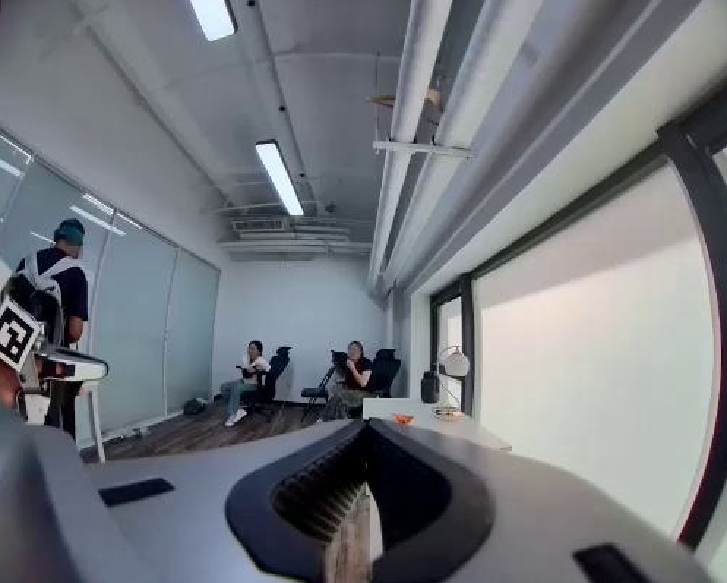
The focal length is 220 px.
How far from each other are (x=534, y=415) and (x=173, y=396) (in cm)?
394.8

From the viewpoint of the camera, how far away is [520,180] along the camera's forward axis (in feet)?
2.528

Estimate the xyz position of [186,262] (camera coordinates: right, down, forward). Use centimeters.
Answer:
(-259.3, -47.2, 280.4)

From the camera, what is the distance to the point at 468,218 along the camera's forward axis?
1.280m

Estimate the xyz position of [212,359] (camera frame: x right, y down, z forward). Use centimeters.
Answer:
(-263.9, 112.4, 334.2)

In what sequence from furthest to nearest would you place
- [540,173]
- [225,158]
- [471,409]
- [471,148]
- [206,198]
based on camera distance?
[206,198]
[225,158]
[471,409]
[471,148]
[540,173]

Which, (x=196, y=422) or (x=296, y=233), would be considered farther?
(x=296, y=233)

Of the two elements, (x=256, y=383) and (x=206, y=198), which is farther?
(x=206, y=198)

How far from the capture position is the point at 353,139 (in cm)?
218.4

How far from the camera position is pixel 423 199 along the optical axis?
48.52 inches

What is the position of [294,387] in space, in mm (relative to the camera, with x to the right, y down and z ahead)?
(-1167, 1581, 3413)

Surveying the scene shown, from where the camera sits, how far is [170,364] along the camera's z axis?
2388 mm

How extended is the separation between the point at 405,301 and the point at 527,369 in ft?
6.940

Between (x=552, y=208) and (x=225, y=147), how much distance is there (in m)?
3.331

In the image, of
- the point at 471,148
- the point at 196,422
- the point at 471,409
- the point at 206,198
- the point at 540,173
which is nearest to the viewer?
the point at 540,173

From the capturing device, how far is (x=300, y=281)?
3.815 m

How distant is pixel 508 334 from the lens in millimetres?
1289

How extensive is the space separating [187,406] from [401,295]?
3.642 m

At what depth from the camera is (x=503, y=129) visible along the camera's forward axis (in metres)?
0.735

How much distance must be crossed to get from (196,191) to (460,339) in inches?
161.11

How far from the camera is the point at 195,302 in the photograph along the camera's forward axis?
299.9 cm

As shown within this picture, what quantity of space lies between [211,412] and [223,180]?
343.4 centimetres
